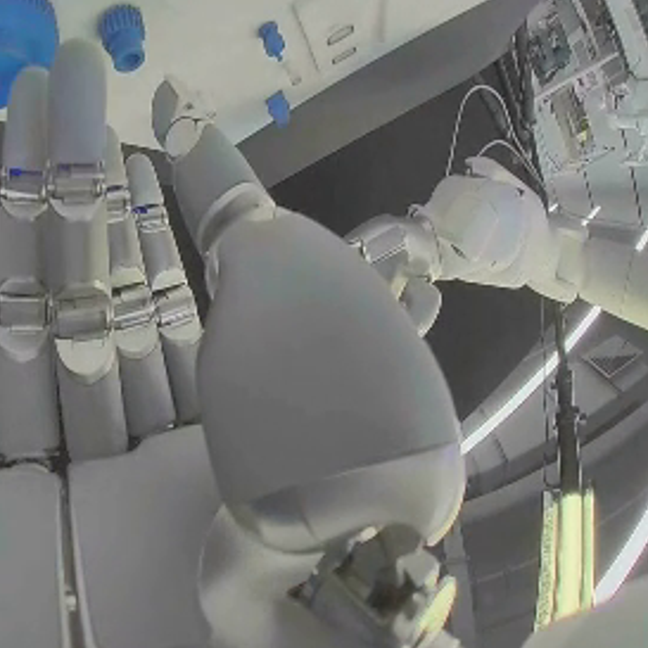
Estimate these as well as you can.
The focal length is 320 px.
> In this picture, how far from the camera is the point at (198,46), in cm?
14.6 cm
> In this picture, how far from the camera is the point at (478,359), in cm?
125.6 cm
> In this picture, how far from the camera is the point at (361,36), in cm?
22.0 cm
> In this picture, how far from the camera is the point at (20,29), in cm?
5.5 cm
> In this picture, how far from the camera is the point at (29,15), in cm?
5.5 cm
